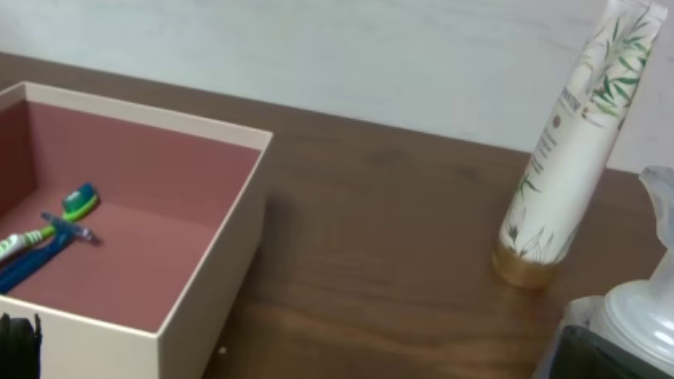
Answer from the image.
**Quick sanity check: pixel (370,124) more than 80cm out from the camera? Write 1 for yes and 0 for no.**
0

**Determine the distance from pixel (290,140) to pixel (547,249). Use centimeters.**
My estimate is 27.4cm.

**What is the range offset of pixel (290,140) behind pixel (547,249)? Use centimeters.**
It's 17.0cm farther away.

